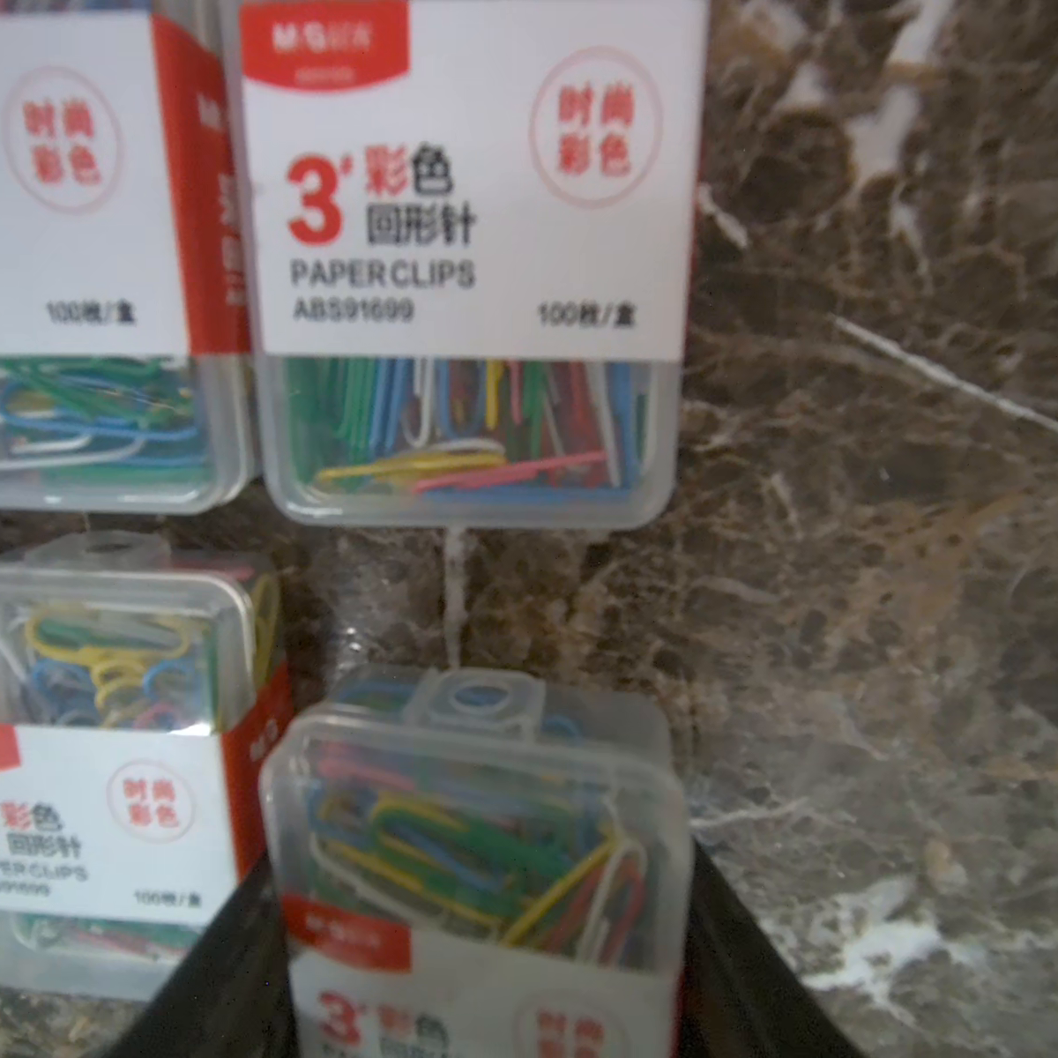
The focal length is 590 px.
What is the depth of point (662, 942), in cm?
6.8
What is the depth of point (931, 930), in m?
0.111
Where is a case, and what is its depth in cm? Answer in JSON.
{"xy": [546, 897], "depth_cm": 6.8}
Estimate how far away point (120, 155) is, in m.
0.065
